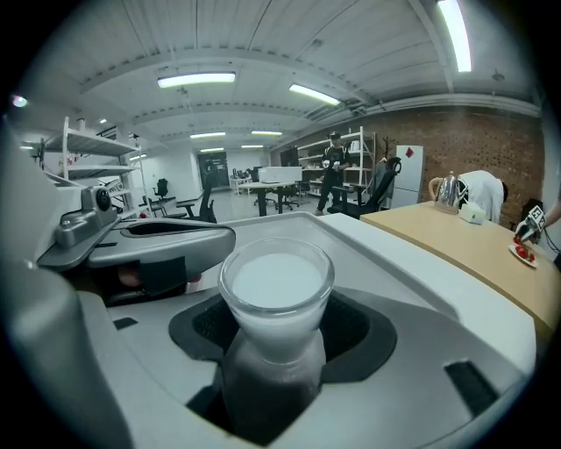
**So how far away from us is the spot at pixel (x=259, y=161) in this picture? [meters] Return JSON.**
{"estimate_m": 5.79}

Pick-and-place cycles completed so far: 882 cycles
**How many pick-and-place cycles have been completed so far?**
So far, 882 pick-and-place cycles have been completed.

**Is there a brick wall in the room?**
Yes, there is a brick wall on the right side of the room.

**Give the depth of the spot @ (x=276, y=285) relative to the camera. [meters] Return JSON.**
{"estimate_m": 0.08}

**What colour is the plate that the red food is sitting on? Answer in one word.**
White

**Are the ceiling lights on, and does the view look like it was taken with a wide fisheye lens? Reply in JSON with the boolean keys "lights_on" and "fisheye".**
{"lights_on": true, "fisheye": true}

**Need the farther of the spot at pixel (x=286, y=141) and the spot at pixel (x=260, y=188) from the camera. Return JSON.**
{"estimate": "spot at pixel (x=286, y=141)"}

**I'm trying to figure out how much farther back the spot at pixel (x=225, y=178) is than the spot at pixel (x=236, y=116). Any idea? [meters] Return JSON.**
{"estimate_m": 2.56}

